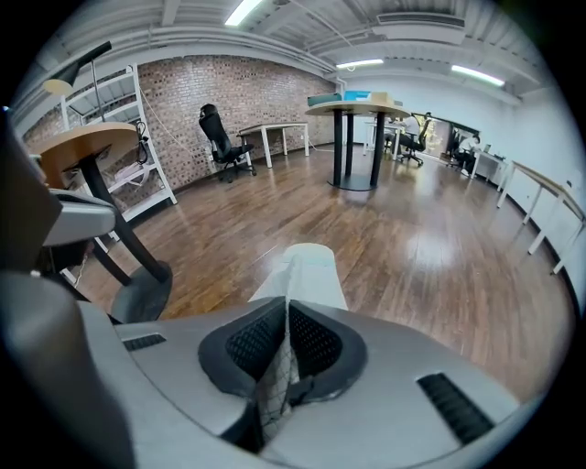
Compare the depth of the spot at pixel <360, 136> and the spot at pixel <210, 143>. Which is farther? When the spot at pixel <360, 136> and the spot at pixel <210, 143> are compared by camera distance, the farther is the spot at pixel <360, 136>.
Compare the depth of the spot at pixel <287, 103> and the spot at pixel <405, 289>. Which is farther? When the spot at pixel <287, 103> and the spot at pixel <405, 289> are compared by camera distance, the farther is the spot at pixel <287, 103>.
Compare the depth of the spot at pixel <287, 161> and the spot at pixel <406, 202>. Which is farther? When the spot at pixel <287, 161> and the spot at pixel <406, 202> are compared by camera distance, the farther is the spot at pixel <287, 161>.
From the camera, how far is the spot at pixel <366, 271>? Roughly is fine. The distance between the camera and the spot at pixel <366, 271> comes out to 0.6 m.
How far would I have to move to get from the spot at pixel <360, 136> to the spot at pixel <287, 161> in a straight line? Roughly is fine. Measured point to point, the spot at pixel <360, 136> and the spot at pixel <287, 161> are 4.0 m apart.
